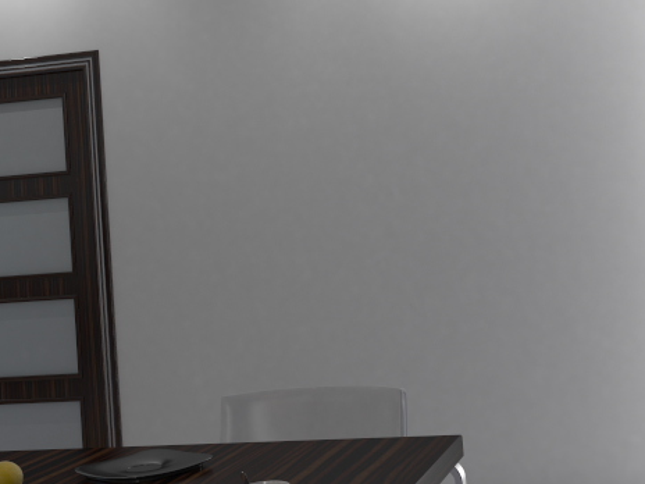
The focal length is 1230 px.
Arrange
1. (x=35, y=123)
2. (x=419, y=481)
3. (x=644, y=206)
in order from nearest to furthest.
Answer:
(x=419, y=481)
(x=644, y=206)
(x=35, y=123)

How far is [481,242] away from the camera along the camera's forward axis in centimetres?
505

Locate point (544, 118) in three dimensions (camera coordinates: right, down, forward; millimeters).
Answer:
(902, -498, 4949)

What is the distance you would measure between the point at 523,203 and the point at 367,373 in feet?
3.17

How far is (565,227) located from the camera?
4.95m

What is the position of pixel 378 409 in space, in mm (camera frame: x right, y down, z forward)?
(149, 435, 3275)

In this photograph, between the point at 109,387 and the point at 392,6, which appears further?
the point at 109,387

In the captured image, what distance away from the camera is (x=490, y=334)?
5061mm

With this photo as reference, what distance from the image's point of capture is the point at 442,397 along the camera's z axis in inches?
202

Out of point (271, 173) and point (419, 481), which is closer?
point (419, 481)

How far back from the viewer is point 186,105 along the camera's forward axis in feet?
17.7

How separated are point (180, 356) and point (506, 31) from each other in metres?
1.98

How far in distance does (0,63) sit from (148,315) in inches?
52.3

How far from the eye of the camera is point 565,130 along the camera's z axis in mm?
4926

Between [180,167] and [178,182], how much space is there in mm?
67

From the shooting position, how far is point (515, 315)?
502 centimetres

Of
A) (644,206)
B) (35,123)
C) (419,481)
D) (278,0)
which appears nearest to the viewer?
(419,481)

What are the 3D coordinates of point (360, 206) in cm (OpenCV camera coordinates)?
(16, -15, 519)

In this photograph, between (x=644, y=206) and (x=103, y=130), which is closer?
(x=644, y=206)

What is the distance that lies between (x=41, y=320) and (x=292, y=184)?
1339 millimetres

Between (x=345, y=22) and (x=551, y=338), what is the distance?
1.57m

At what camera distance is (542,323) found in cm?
499

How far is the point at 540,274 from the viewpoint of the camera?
499 centimetres
